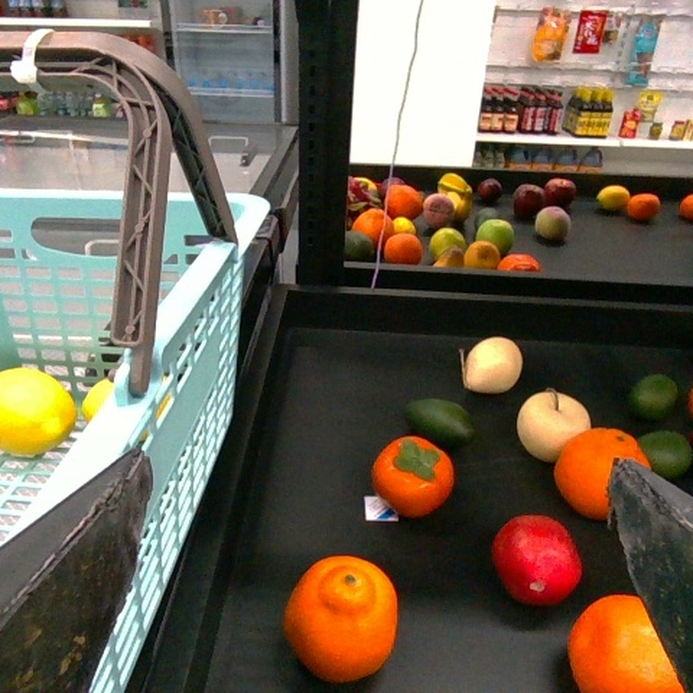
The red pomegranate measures 7.5cm across.
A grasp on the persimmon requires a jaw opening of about 8.4cm.
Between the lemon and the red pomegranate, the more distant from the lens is the red pomegranate.
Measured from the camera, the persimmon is 60.1cm away.
